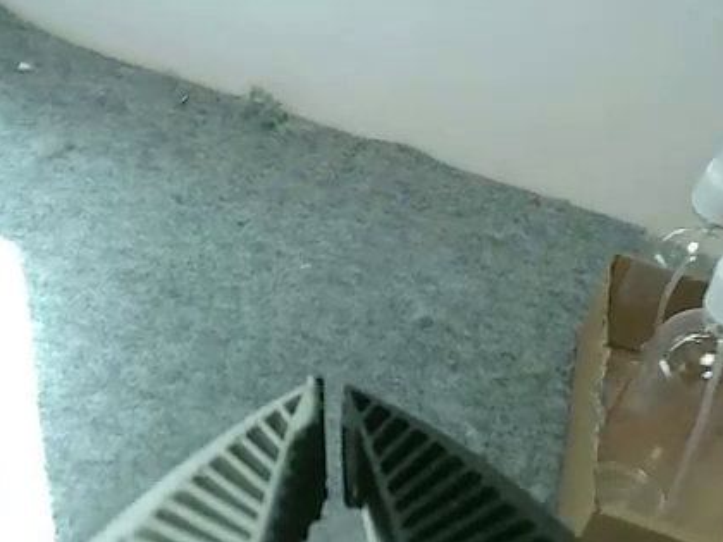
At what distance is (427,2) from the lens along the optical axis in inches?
18.32

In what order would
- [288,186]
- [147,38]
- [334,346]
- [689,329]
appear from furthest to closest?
1. [147,38]
2. [288,186]
3. [334,346]
4. [689,329]

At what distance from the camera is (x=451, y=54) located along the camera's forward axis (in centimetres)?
47.8

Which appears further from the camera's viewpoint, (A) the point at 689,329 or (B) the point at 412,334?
(B) the point at 412,334

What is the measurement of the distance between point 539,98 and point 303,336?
0.230m

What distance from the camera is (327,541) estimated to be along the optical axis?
0.841 feet

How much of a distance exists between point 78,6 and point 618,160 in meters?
0.377

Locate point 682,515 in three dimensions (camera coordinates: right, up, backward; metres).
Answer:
(0.126, -0.096, -0.300)

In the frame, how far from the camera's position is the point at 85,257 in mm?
373

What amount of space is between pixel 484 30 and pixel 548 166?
0.095m

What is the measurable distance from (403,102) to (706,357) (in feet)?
0.961

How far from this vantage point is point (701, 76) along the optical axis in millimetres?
436

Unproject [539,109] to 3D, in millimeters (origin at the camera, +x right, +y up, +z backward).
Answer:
(111, 101, -479)

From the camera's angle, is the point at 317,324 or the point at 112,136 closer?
the point at 317,324

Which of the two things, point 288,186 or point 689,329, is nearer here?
point 689,329

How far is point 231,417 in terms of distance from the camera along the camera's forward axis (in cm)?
31.0

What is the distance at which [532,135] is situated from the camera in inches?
19.25

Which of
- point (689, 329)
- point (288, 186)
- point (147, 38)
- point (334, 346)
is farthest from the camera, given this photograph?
point (147, 38)

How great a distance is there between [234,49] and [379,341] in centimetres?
26.9

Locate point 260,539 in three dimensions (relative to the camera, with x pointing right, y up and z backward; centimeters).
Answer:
(-1.2, -3.1, -9.2)

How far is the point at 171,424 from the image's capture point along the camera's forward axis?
308mm

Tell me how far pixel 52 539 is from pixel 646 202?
38.6cm

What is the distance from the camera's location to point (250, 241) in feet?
1.288
